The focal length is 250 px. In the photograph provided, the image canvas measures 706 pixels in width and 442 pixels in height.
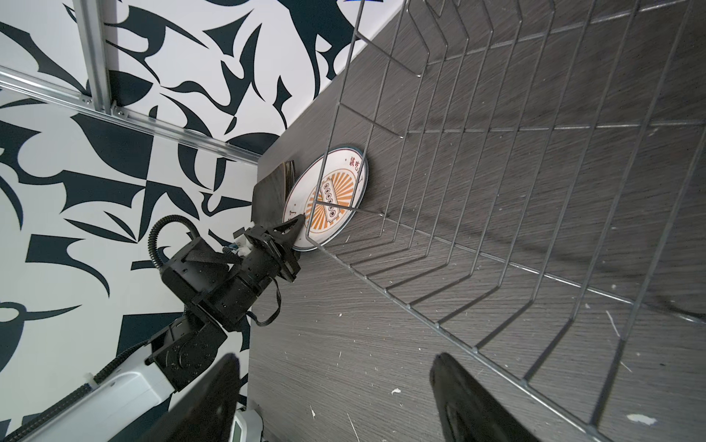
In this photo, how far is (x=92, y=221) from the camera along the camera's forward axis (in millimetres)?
594

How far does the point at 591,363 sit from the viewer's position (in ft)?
0.618

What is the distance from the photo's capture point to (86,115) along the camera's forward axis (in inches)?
24.55

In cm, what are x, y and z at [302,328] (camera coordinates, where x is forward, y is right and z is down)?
(50.0, -7.0, 19.8)

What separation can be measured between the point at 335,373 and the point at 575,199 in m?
0.381

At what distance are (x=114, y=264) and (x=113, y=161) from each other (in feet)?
0.822

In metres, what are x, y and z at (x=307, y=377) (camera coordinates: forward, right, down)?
(0.465, -0.055, 0.269)

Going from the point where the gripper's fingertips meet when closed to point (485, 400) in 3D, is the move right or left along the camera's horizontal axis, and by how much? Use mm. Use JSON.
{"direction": "right", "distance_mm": 42}

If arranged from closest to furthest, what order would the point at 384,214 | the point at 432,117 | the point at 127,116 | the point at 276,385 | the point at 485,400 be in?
the point at 485,400
the point at 432,117
the point at 384,214
the point at 276,385
the point at 127,116

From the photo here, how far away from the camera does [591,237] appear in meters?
0.196

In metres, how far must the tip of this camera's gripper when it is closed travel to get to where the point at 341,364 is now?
0.348

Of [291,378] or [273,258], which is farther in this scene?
[291,378]

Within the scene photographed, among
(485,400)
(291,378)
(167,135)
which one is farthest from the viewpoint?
(167,135)

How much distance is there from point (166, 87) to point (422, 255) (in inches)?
27.00

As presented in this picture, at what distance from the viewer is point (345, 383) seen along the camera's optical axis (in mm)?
388

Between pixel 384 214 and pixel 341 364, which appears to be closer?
pixel 384 214

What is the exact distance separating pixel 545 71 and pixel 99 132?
0.906m

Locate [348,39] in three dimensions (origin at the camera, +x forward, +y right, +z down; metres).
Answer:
(0.490, 0.022, -0.343)

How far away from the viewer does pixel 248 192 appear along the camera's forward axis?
2.821 ft

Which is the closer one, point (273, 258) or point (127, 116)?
point (273, 258)

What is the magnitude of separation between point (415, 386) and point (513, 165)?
257mm

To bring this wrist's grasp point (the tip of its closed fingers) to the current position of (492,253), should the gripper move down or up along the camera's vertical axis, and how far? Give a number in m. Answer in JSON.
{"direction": "up", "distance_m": 0.023}

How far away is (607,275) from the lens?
187mm

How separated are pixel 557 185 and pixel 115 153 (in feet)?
2.941

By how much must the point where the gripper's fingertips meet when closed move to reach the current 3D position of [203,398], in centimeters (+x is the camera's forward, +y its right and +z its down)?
(-2.5, -3.6, -0.5)

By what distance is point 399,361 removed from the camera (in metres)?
0.319

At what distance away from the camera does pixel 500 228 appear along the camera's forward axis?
24.7cm
